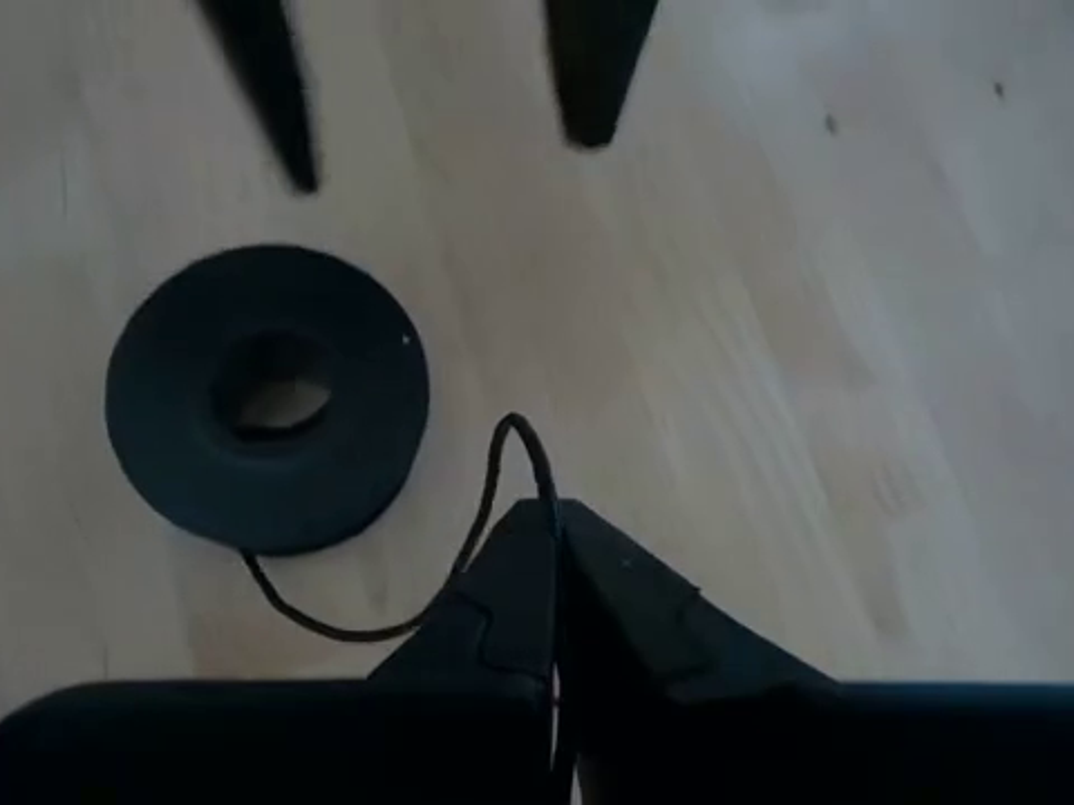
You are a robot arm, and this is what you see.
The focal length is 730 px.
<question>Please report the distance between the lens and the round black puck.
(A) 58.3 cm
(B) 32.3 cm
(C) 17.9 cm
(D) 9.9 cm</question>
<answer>(C) 17.9 cm</answer>
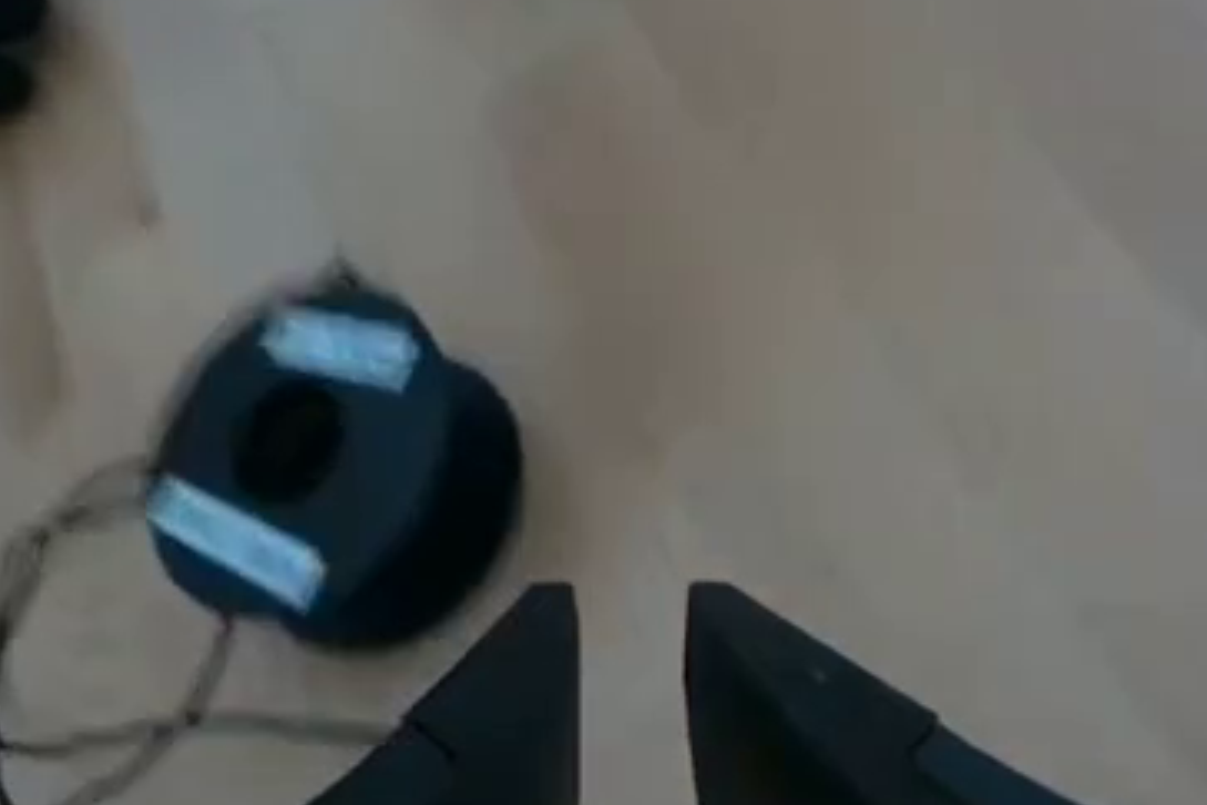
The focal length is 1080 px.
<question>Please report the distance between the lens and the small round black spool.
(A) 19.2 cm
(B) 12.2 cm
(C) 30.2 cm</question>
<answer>(A) 19.2 cm</answer>
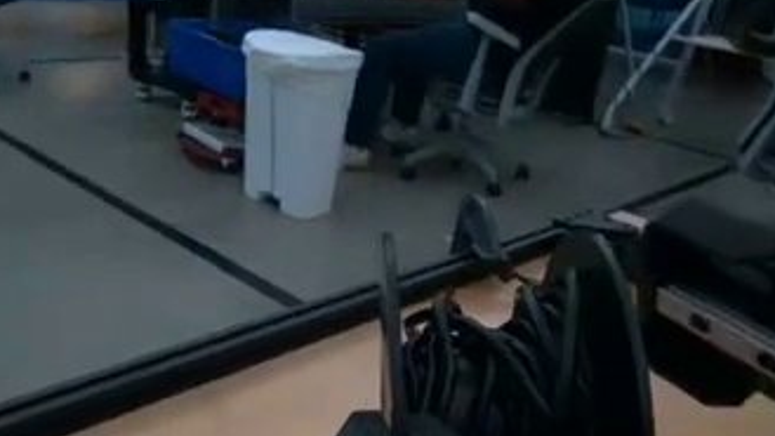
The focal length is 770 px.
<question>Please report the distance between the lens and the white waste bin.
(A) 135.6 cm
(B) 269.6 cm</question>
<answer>(B) 269.6 cm</answer>
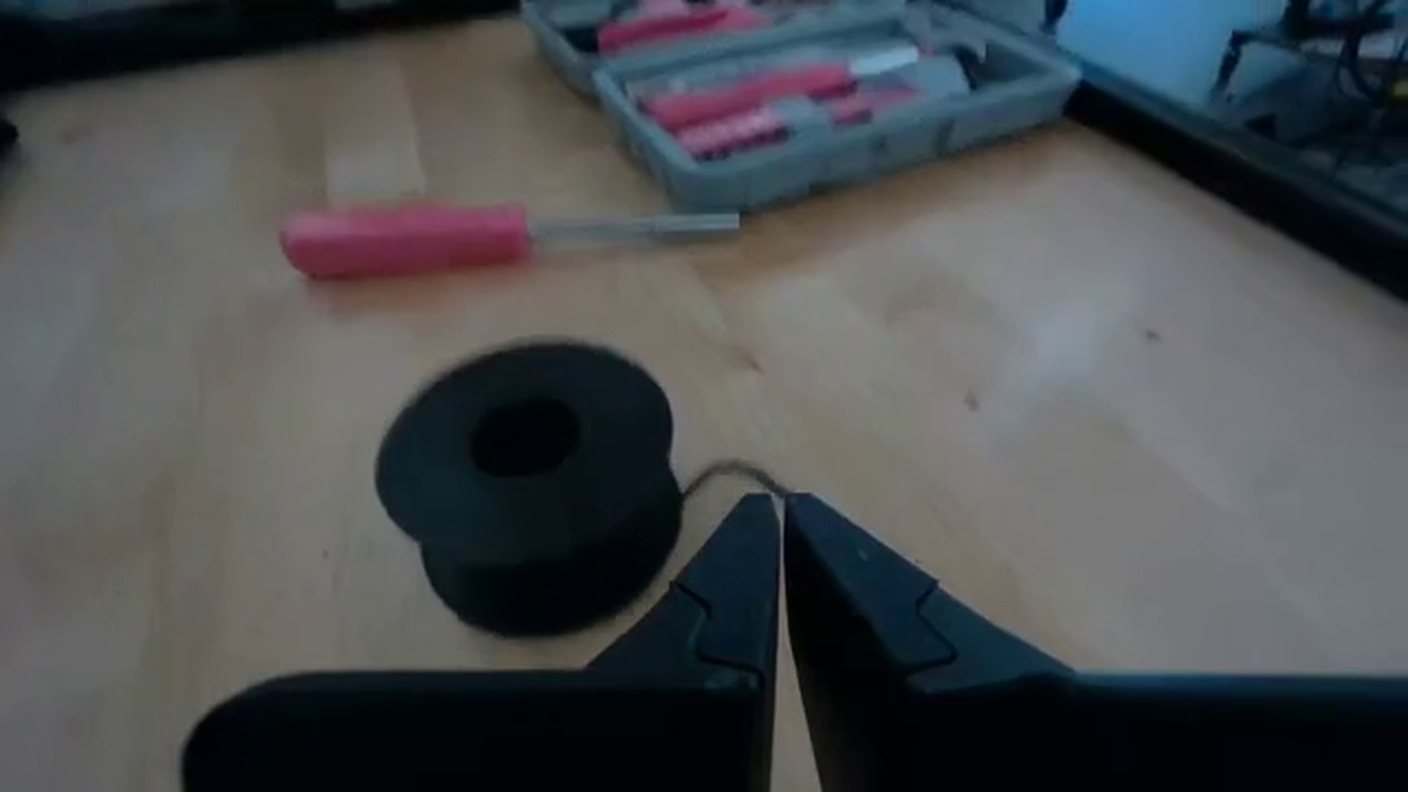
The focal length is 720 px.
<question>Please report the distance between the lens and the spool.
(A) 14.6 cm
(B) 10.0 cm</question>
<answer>(A) 14.6 cm</answer>
